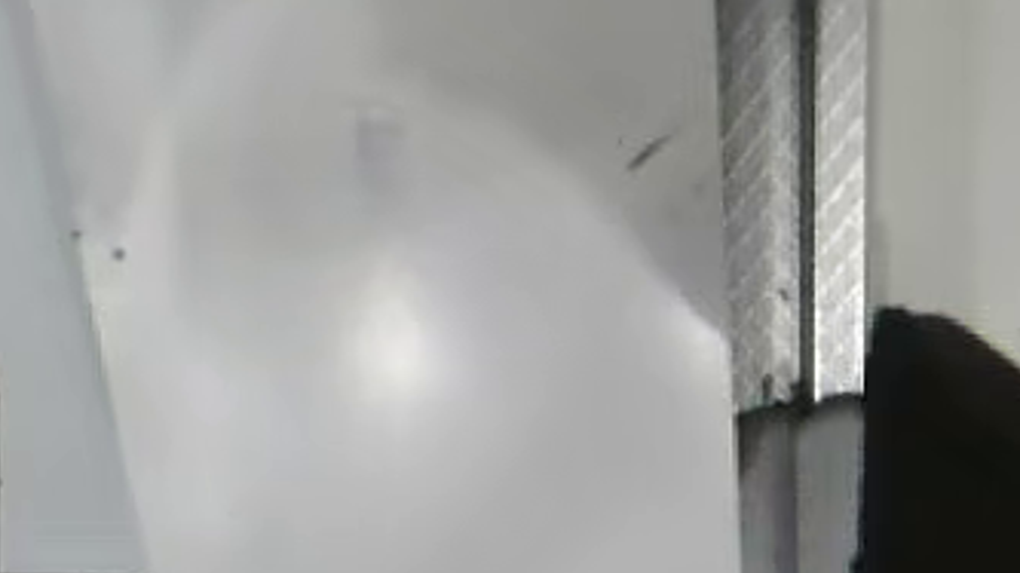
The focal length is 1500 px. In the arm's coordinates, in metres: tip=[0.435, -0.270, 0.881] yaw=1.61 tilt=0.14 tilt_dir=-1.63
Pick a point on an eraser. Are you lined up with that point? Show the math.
Eraser: at (399, 127)
Spot straight below the gripper: (440, 304)
Gap right in the image ≈ -0.003 m
Gap up in the image ≈ 0.017 m
Image right, in the arm's axes = (cos(yaw), sin(yaw)) = (cos(1.61), sin(1.61)) = (-0.039, 0.999)
Image up, in the arm's axes = (-sin(yaw), cos(yaw)) = (-0.999, -0.039)
Move = gap right · image right + gap up · image up = -0.003 · (-0.039, 0.999) + 0.017 · (-0.999, -0.039) = (-0.017, -0.004) m
Target = tip + move = (0.435, -0.270) + (-0.017, -0.004) = (0.418, -0.274) m
Distance to move = √((-0.017)² + (-0.004)²) = 0.017 m
Lined up (within 0.02 m)? 0.017 < 0.02, so yes
